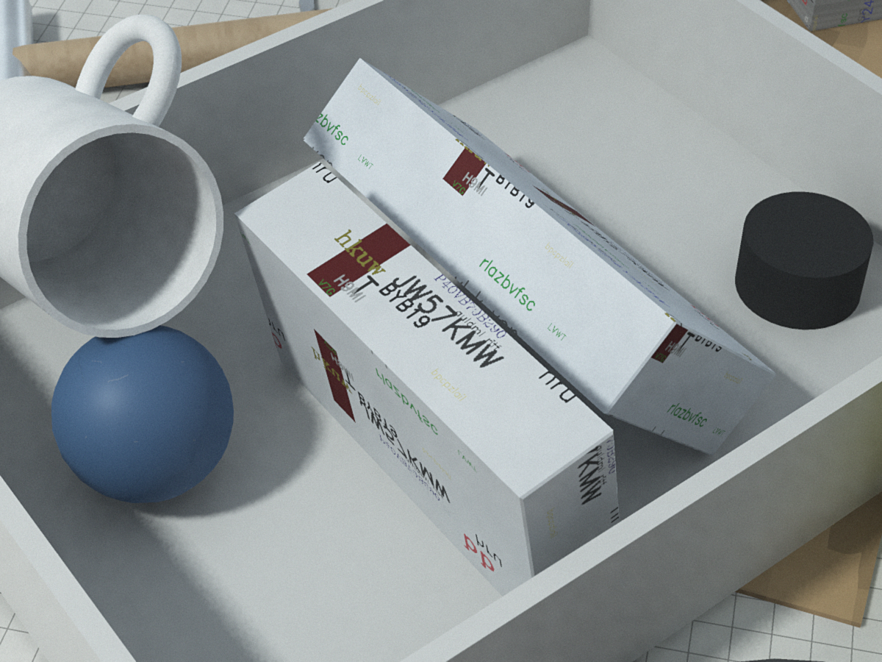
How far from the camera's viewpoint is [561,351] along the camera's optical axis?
587 mm

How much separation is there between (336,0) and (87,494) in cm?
34.6

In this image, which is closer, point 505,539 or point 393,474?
point 505,539

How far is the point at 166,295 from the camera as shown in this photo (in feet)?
2.017

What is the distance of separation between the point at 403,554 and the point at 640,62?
1.033ft

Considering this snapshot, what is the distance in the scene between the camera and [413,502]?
0.629m

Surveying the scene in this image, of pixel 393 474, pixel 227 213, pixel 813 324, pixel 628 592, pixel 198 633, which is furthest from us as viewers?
pixel 227 213

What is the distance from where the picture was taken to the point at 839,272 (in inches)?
26.49

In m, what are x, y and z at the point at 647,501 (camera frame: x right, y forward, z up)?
(0.078, 0.629, -0.064)

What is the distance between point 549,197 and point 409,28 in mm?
133

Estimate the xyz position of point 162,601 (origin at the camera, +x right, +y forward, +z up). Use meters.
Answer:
(-0.100, 0.598, -0.097)

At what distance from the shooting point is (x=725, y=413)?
2.064ft

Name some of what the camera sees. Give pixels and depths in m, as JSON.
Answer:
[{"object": "box", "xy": [428, 382], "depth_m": 0.552}, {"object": "ball", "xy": [142, 415], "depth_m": 0.584}]

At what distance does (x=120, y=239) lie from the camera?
2.167 ft

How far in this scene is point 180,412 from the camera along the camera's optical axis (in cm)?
58.9

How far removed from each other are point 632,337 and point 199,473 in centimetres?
16.5

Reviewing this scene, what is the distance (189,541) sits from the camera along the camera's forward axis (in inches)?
24.27

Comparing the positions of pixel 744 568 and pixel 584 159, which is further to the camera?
pixel 584 159
